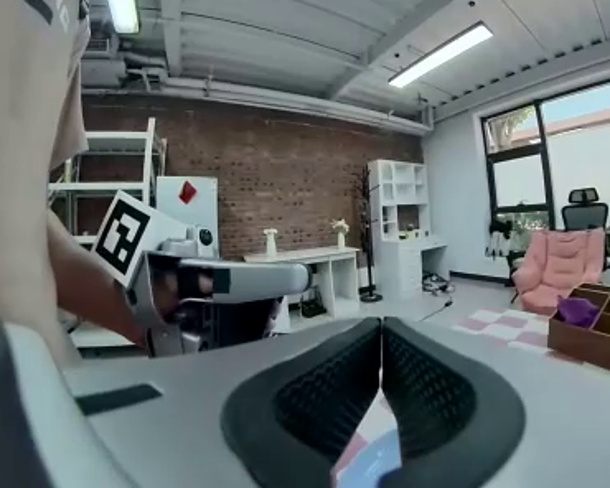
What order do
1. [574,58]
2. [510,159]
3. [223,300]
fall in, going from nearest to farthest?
1. [223,300]
2. [574,58]
3. [510,159]

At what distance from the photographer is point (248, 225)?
120.20 inches

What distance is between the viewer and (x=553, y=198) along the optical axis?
2.161 metres

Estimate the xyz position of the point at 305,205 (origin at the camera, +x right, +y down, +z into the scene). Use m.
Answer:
(0.001, -0.504, 3.291)

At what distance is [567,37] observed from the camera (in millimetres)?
1013

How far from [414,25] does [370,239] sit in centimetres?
274.3

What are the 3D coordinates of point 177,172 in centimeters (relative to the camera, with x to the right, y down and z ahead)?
(-145.8, -73.6, 272.5)

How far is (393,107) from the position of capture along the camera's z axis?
11.710ft

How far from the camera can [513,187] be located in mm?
2683

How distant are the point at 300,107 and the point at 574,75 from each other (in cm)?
355.0

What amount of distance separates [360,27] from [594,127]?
10.358ft

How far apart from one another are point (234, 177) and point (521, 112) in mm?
4072

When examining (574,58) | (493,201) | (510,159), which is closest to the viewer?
(574,58)

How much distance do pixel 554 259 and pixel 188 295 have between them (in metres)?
2.474

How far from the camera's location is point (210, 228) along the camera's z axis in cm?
232.9

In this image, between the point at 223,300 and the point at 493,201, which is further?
the point at 493,201

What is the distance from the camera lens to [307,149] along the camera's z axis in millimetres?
3228

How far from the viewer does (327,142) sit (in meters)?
3.316

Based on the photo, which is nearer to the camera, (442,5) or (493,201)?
(442,5)

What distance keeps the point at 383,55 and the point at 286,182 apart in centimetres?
190.3

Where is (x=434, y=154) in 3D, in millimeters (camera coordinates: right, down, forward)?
(2197, -1543, 3672)

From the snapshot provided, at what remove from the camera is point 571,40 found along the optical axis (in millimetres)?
1030

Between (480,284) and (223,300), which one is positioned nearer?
(223,300)
